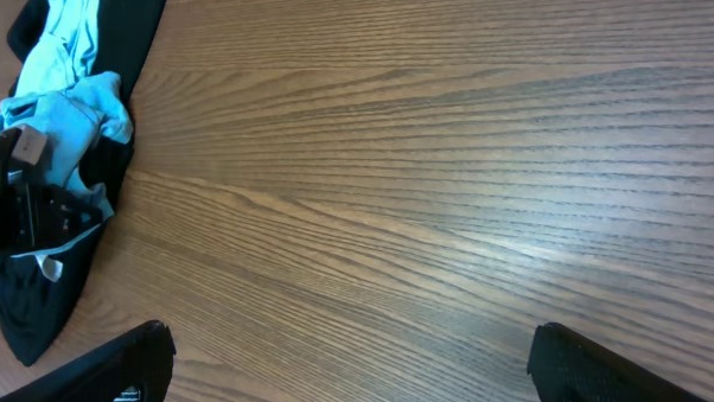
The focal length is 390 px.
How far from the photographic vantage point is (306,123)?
0.350 metres

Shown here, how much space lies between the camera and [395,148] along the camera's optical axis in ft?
0.999

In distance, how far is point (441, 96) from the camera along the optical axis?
0.293 m

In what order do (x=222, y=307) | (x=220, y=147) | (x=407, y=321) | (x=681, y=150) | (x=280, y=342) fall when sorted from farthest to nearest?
(x=220, y=147), (x=222, y=307), (x=280, y=342), (x=407, y=321), (x=681, y=150)

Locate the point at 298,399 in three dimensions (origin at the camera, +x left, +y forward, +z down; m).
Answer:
(0.048, 0.315, 0.163)

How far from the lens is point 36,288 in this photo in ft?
1.651

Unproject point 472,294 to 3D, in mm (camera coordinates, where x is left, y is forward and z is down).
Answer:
(-79, 263, 64)

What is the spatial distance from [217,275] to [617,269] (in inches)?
12.90

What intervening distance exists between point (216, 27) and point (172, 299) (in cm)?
30.2

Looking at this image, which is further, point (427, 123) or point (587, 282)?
point (427, 123)

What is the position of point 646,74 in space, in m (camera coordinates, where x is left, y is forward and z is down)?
(-0.176, 0.234, -0.077)

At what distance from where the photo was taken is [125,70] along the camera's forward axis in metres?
0.487

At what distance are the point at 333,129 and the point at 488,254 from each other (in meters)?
0.163

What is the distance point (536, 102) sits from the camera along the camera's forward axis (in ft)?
0.856

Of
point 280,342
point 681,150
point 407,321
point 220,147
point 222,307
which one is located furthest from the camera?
point 220,147

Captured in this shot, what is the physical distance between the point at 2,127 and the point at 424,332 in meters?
0.555

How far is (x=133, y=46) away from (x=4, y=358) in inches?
19.30

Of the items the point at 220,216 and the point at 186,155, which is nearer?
the point at 220,216

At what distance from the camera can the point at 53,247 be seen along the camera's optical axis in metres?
0.380

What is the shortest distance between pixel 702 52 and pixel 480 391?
24.3 cm

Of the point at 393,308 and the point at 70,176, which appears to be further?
the point at 70,176

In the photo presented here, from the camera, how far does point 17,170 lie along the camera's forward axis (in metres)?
0.376

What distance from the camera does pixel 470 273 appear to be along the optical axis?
0.266m
